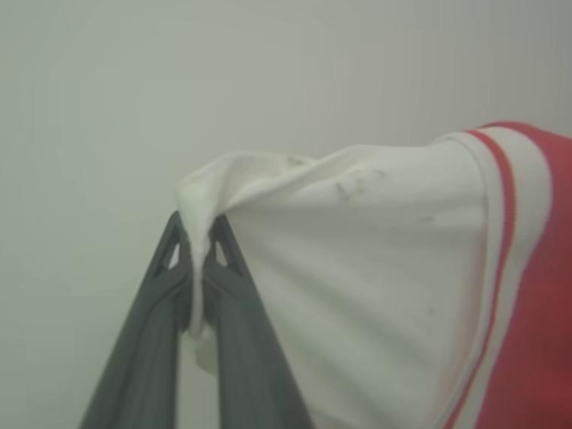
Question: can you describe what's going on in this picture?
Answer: a dark two-fingered gripper is pinching a piece of white and red cloth by a fold. the cloth spreads off to the right and has a few dark smudges on the white part. behind it there's just a plain pale backdrop.

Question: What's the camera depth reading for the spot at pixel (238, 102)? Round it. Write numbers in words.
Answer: twenty-four centimetres

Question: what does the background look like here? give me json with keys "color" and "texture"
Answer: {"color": "pale grey-green", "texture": "plain and smooth"}

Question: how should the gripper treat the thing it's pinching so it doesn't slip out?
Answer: keep a firm grip, move slowly

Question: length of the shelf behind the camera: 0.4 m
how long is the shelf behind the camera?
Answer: the shelf behind the camera is 0.4 m long.

